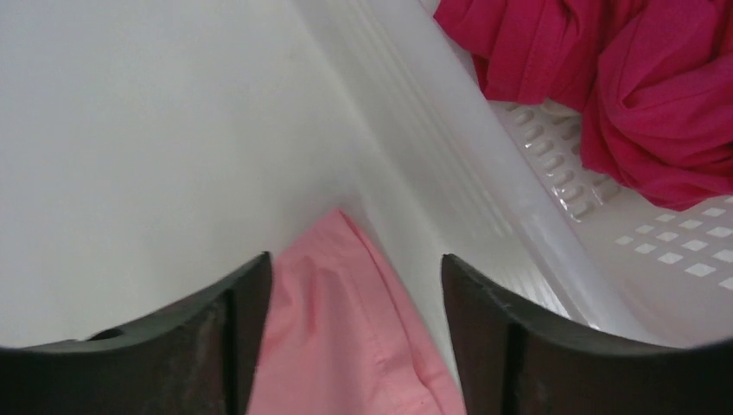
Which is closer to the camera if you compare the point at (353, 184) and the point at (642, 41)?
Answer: point at (642, 41)
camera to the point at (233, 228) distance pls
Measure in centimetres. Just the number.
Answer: 22.6
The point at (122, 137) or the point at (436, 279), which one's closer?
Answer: point at (436, 279)
